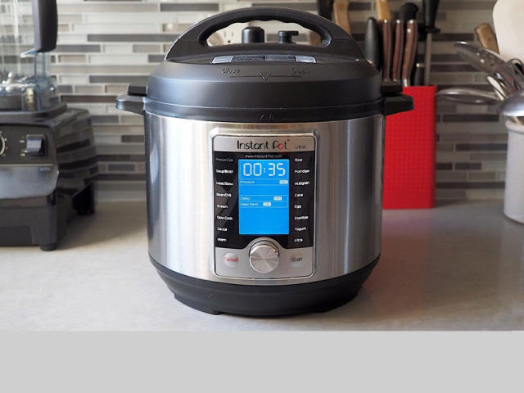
**Can you estimate how long the stainless steel pot body is (cm)? No need to be exact. Write numbers in words.**
twenty-five centimetres

**What depth would a depth sensor at the camera report for the pressure cooker lid (cm)? No need to be exact. Write numbers in words.**
one hundred fourteen centimetres

**Which of the knife block and the black plastic base at <264, 294> is at the front, depth-wise?**
the black plastic base

**What's the length of the vector from the black plastic base at <264, 294> to the pressure cooker lid at <265, 74> (cm)? No need to be exact. Write numbers in words.**
twenty-three centimetres

